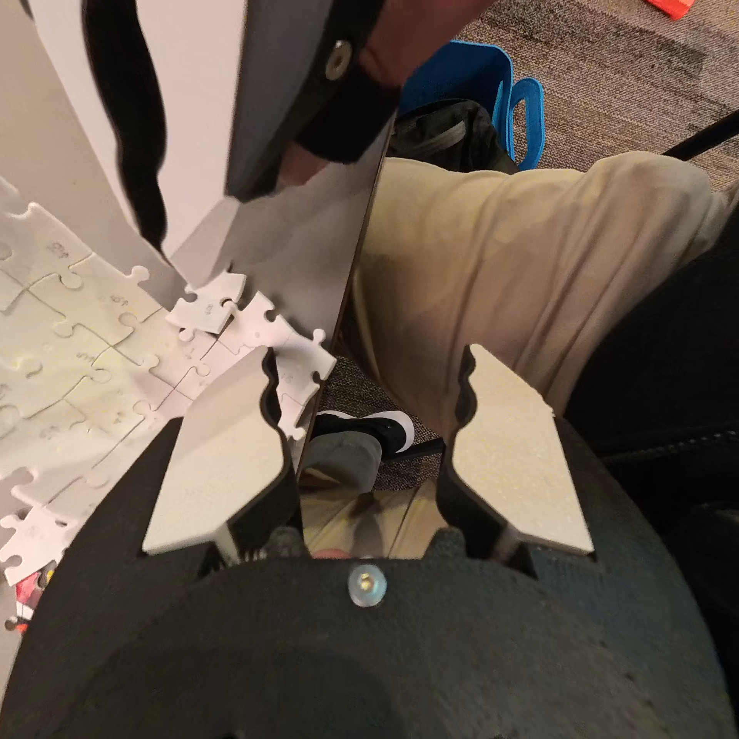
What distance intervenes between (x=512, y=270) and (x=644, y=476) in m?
0.136

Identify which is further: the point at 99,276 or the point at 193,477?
the point at 99,276

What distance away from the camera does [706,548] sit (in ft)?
0.395

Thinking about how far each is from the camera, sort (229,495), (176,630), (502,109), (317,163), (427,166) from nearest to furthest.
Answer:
(176,630) → (229,495) → (317,163) → (427,166) → (502,109)

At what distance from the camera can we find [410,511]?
26.0cm

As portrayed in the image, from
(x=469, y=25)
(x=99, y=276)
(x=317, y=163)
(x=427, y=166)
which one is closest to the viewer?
(x=317, y=163)

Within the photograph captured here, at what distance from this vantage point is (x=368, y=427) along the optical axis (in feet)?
2.293

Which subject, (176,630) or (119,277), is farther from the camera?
(119,277)

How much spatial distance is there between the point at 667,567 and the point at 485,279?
18.8 cm

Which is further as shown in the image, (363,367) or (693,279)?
(363,367)

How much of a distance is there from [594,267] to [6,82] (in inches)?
12.23

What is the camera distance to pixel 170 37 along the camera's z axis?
0.191 ft

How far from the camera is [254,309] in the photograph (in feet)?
0.447

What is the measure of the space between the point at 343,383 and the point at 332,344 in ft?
2.254

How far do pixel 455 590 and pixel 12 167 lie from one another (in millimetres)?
228

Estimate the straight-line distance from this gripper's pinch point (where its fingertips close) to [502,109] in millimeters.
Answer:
721

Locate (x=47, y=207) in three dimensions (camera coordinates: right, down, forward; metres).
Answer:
(-0.143, -0.072, 0.138)

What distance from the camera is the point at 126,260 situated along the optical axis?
14.1cm

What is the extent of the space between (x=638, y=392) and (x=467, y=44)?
74.1 centimetres

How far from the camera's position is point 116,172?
0.291 ft

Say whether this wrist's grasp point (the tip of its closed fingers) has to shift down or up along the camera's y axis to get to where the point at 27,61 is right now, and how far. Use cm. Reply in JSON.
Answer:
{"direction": "up", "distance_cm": 12.4}

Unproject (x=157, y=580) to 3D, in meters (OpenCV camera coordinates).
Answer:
(-0.036, 0.036, 0.053)

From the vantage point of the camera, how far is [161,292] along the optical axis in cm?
14.3

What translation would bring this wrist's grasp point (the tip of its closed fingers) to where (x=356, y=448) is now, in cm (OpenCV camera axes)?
(-2.3, 15.2, 41.2)

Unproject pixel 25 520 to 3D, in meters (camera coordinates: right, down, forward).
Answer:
(-0.155, 0.068, 0.140)

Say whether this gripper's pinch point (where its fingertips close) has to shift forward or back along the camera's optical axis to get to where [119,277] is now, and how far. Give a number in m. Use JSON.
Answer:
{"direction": "back", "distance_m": 0.023}

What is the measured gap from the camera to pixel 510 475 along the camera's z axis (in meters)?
0.071
